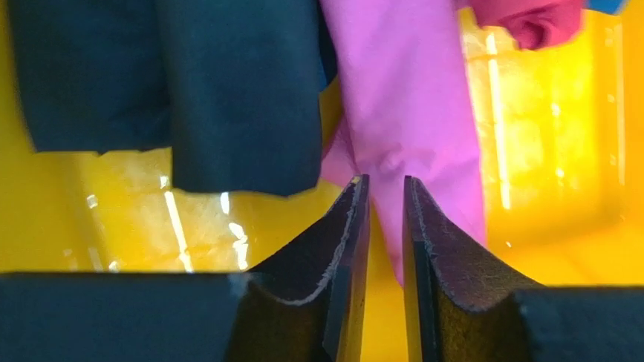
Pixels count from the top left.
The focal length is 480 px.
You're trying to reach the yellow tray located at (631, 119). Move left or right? right
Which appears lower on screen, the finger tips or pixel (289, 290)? pixel (289, 290)
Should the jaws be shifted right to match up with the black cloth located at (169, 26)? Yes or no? no
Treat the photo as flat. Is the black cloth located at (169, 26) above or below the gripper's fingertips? above
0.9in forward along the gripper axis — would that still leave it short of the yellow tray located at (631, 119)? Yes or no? yes
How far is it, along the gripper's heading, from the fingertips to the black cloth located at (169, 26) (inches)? 1.0in
